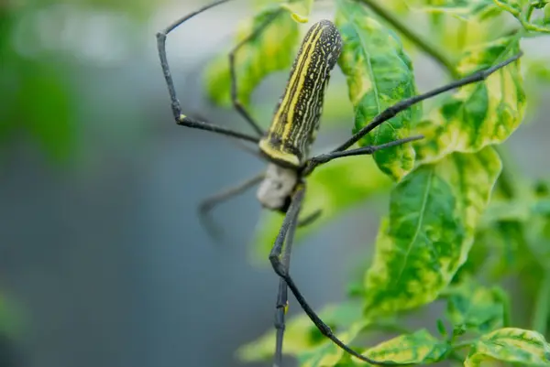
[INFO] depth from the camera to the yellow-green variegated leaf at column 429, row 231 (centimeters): 16.1
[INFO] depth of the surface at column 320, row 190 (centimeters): 22.7
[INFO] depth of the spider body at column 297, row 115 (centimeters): 17.7
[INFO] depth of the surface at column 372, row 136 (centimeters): 15.6
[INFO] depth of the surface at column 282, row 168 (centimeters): 19.0
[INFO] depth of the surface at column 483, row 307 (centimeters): 16.8
